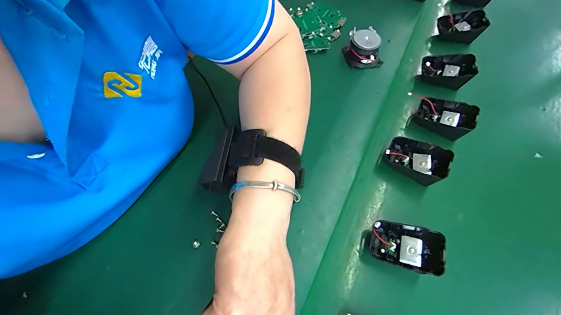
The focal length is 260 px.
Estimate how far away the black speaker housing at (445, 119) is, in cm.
36.1
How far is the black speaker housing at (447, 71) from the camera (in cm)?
40.0
